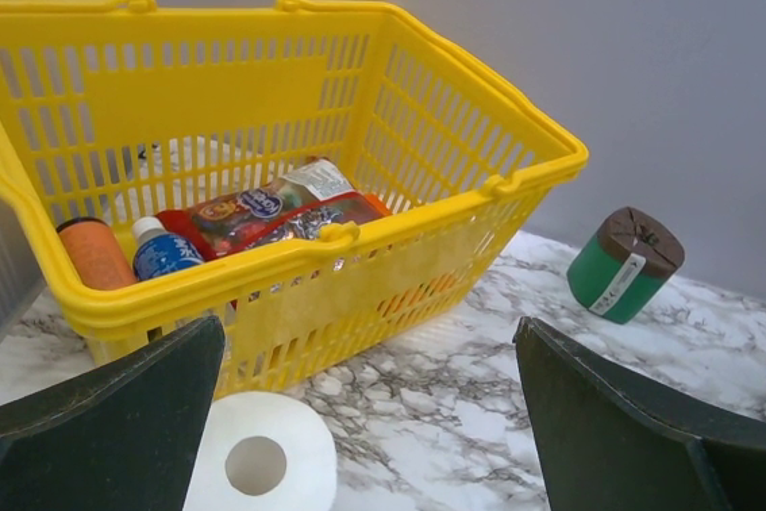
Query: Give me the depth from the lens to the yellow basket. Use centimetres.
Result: Around 44.9 cm.
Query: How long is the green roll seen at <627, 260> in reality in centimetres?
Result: Looks like 14.6 cm.
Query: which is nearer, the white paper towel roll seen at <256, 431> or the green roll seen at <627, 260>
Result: The white paper towel roll, it seems.
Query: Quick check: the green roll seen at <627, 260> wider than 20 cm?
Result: No.
